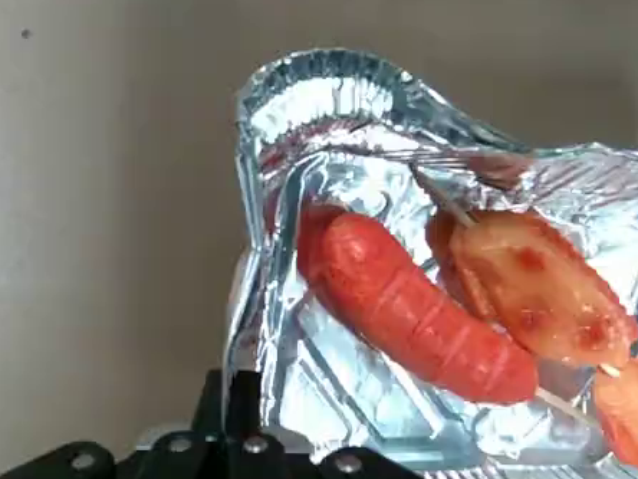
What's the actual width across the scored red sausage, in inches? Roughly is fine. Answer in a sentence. To fit around the scored red sausage, the fingers should spread 1 inch.
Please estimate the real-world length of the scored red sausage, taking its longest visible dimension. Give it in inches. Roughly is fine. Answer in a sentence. Judging from the image, the scored red sausage is about 4 inches long.
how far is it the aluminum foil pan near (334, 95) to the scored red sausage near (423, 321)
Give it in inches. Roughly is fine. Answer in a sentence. In the real scene, the aluminum foil pan and the scored red sausage are separated by 3 inches, point to point.
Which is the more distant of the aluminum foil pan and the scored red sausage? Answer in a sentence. Of the aluminum foil pan and the scored red sausage, the camera is farther from the scored red sausage.
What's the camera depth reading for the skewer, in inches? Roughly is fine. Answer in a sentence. The distance between the lens and the skewer is 9 inches.
